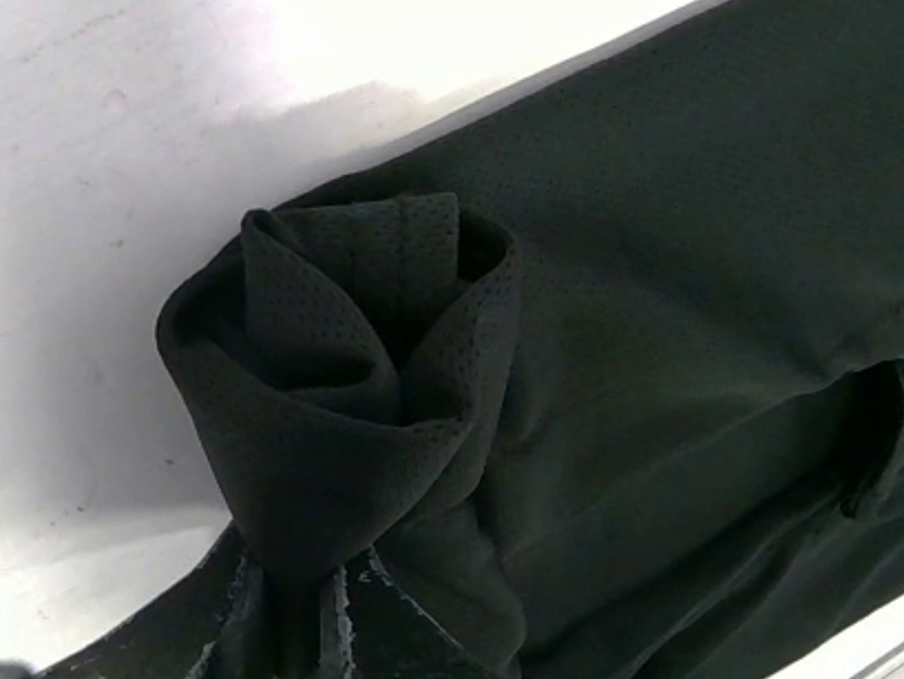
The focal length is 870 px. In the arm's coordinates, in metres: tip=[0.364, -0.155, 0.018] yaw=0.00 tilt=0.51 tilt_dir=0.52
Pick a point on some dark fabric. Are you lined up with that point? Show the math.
Dark fabric: pixel (664, 363)
Spot straight below the gripper: (289, 497)
Error right in the image ~ 0.077 m
Error up in the image ~ 0.012 m
Image right, in the arm's axes = (cos(yaw), sin(yaw)) = (cos(0.00), sin(0.00)) = (1.000, 0.000)
Image up, in the arm's axes = (-sin(yaw), cos(yaw)) = (0.000, 1.000)
Move = error right * image right + error up * image up = 0.077 * (1.000, 0.000) + 0.012 * (0.000, 1.000) = (0.077, 0.012) m
Goal = tip + move = (0.364, -0.155) + (0.077, 0.012) = (0.441, -0.143) m
Distance to move = sqrt(0.077**2 + 0.012**2) = 0.078 m
Lined up (within 0.02 m)? 0.078 >= 0.02, so no
